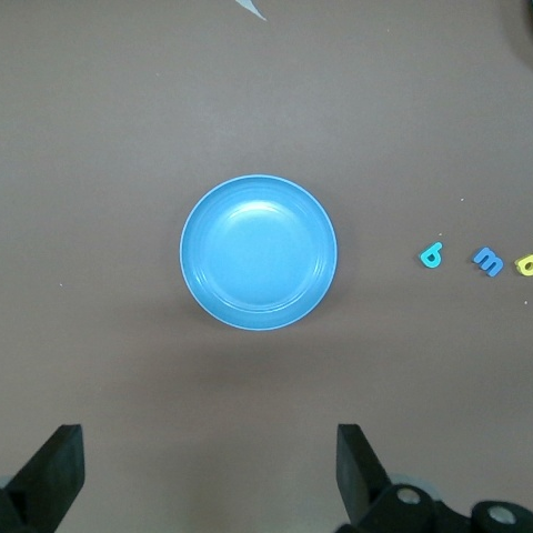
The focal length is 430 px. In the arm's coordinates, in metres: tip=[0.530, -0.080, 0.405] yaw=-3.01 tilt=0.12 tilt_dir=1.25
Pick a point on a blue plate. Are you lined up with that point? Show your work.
Blue plate: at (258, 253)
Spot straight below the gripper: (246, 258)
Offset right in the image ≈ 0.015 m
Offset up in the image ≈ 0.007 m
Image right, in the arm's axes = (cos(yaw), sin(yaw)) = (cos(-3.01), sin(-3.01)) = (-0.991, -0.131)
Image up, in the arm's axes = (-sin(yaw), cos(yaw)) = (0.131, -0.991)
Move = offset right · image right + offset up · image up = 0.015 · (-0.991, -0.131) + 0.007 · (0.131, -0.991) = (-0.014, -0.009) m
Target = tip + move = (0.530, -0.080) + (-0.014, -0.009) = (0.516, -0.089) m
Distance to move = √((-0.014)² + (-0.009)²) = 0.017 m
Lined up (within 0.02 m)? 0.017 < 0.02, so yes
